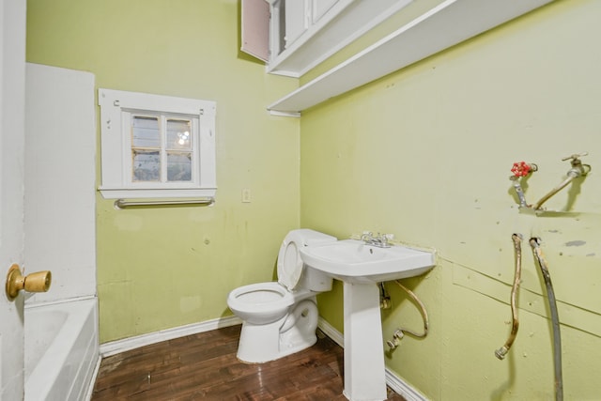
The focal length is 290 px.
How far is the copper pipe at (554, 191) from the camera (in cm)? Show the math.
Edges: (534, 209), (577, 172)
Physical span ≈ 19.5 cm
Apparent span = √((577 − 534)² + (209 − 172)²) = 57 px
Distance = focal length × physical span / apparent span = 290 × 19.5 / 57 = 99.2 cm
